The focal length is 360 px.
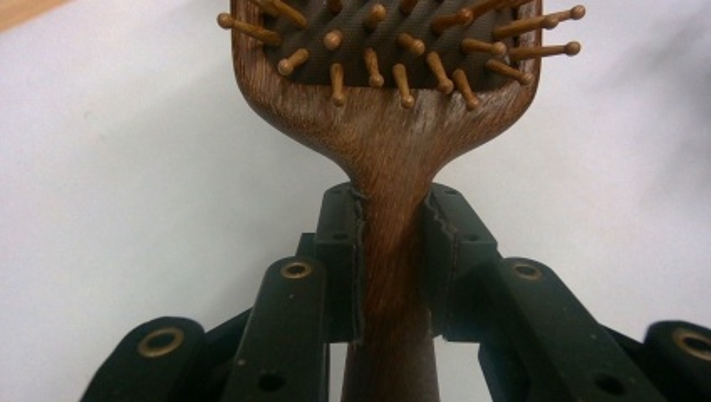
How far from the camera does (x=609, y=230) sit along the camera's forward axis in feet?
0.666

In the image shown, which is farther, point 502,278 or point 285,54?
point 285,54

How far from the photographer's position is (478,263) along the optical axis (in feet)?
0.240

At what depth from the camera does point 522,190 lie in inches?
8.38

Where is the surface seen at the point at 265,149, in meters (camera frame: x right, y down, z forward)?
(-0.053, -0.031, 0.219)

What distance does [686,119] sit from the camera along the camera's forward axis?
0.242 meters

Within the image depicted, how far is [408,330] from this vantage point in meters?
0.085

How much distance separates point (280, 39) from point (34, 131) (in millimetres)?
221

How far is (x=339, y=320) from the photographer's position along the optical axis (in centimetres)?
7.5

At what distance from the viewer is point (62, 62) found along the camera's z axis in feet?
0.806

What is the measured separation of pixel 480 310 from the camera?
0.074 m

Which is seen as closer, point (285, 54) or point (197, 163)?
point (285, 54)

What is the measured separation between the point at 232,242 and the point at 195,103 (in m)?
0.102

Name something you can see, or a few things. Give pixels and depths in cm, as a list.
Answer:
- brush (394, 101): 8.9 cm

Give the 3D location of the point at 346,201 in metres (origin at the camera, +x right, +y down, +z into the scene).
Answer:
(-0.002, 0.000, 0.089)

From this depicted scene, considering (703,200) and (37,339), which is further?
(703,200)

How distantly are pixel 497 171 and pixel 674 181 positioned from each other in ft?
0.359

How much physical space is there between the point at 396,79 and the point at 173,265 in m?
0.156
